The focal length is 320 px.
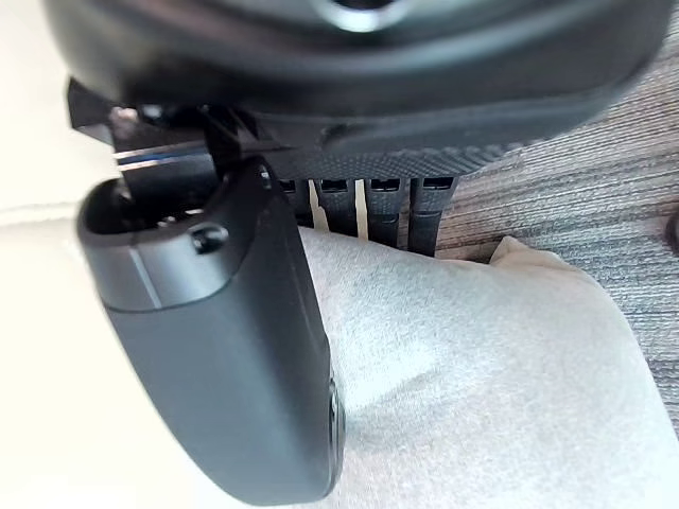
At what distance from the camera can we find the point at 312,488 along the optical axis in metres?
0.08

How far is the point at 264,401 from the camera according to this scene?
0.06 m

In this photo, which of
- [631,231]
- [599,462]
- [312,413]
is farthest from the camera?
[631,231]

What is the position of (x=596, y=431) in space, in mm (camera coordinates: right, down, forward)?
(79, 55, 100)

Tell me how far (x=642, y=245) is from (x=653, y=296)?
75mm

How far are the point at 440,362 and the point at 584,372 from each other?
0.06 metres

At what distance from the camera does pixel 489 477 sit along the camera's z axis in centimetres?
9.3

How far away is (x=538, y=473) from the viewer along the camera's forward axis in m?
0.09

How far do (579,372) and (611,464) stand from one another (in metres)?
0.03

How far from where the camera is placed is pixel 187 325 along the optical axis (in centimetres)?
5.1

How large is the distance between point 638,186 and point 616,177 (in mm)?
28

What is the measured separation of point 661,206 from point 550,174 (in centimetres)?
14.5

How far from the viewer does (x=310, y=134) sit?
0.06m

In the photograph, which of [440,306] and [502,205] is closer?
[440,306]

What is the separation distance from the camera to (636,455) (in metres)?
0.10

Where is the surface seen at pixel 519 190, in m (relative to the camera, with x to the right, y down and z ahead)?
(0.277, -0.110, 0.514)

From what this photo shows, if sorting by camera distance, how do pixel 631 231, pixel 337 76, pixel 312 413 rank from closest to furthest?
pixel 337 76 → pixel 312 413 → pixel 631 231

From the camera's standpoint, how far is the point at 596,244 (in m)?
0.48

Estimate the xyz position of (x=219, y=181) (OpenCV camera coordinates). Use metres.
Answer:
(-0.021, -0.013, 0.052)

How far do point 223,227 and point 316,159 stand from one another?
0.102 feet

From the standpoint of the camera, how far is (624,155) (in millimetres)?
441

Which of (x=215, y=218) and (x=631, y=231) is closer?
(x=215, y=218)

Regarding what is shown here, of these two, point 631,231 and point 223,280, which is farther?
point 631,231
